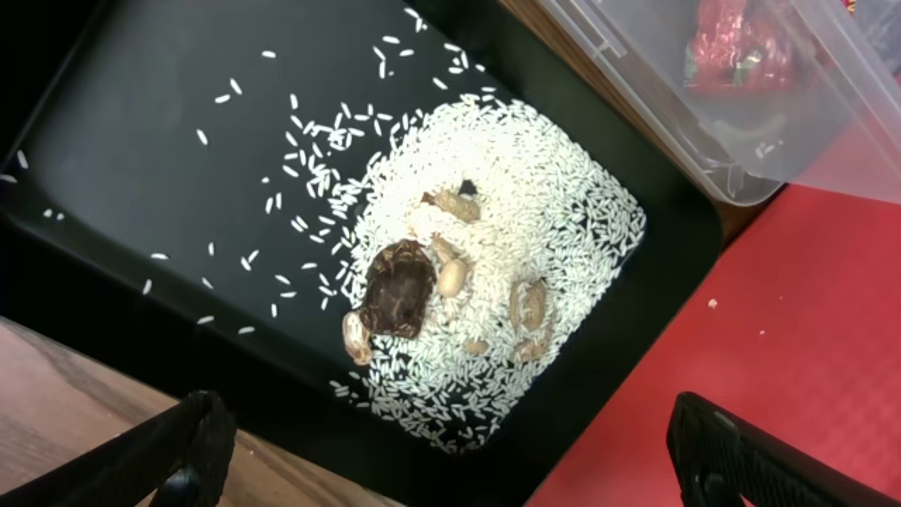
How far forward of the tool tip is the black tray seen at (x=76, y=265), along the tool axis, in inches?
The black tray seen at (x=76, y=265): 3.7 in.
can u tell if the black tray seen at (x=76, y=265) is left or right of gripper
I'd say left.
